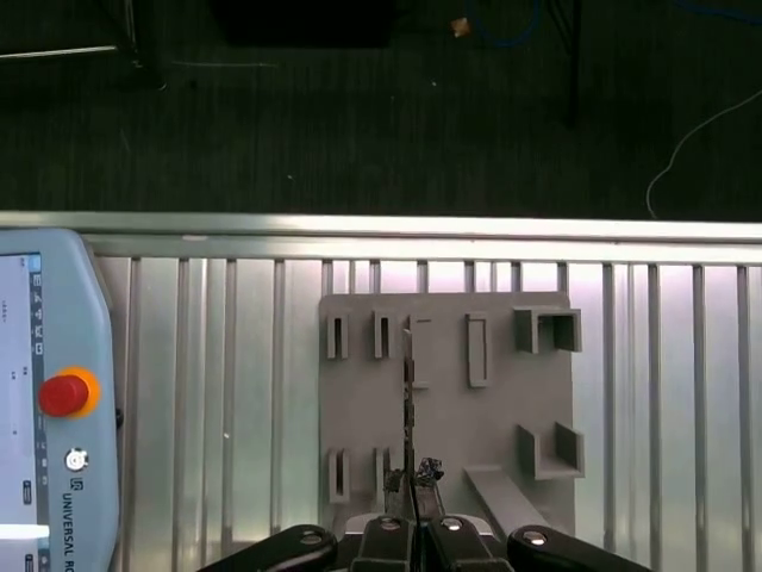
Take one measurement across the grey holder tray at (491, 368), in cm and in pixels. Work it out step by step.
Physical size ≈ 20.5 cm
Edge pixels: (320, 415), (572, 412)
Size in pixels = √((572 - 320)² + (415 - 412)²) = 252 px
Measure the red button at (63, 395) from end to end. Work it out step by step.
Physical size ≈ 2.8 cm
Edge pixels: (63, 375), (63, 416)
Size in pixels = 416 - 375 = 41 px
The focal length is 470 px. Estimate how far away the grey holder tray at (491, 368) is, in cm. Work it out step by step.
Distance from the camera = focal length × physical size / size in pixels = 470 × 20.5 / 252 = 38.2 cm
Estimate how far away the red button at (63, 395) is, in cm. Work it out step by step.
Distance from the camera = focal length × physical size / size in pixels = 470 × 2.8 / 41 = 32.1 cm
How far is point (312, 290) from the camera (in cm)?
38.9
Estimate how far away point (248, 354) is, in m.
0.386
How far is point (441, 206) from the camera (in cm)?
117.3
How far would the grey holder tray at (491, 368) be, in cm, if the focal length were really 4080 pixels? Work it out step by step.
Distance from the camera = focal length × physical size / size in pixels = 4080 × 20.5 / 252 = 331.9 cm
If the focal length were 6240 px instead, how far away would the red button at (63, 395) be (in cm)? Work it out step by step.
Distance from the camera = focal length × physical size / size in pixels = 6240 × 2.8 / 41 = 426.1 cm
